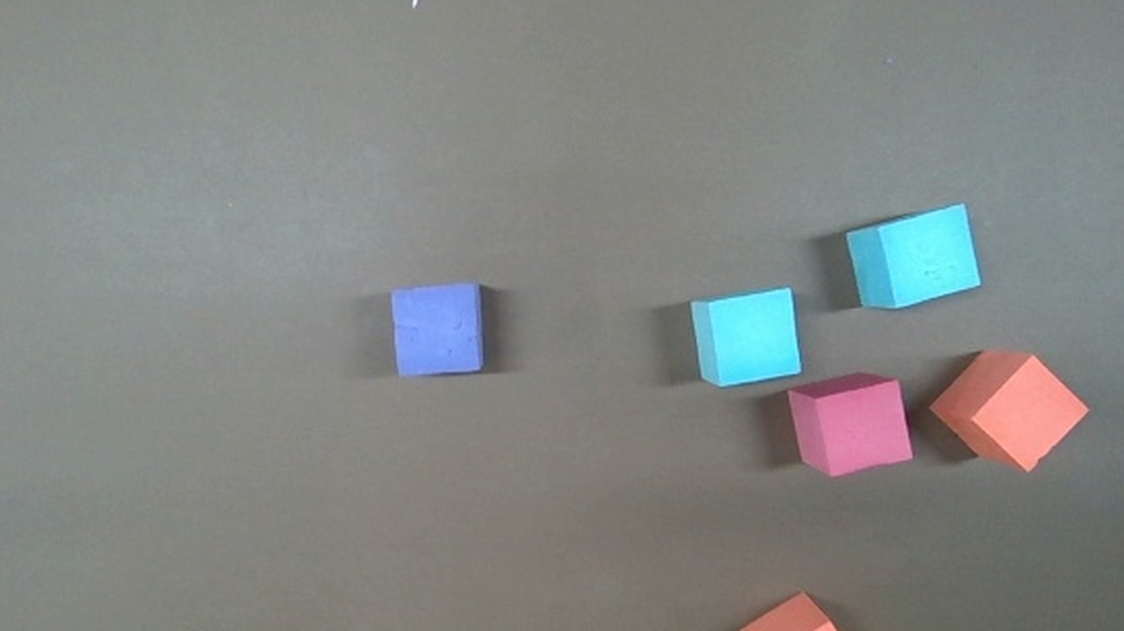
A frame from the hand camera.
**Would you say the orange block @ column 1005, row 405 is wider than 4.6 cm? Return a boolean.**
True

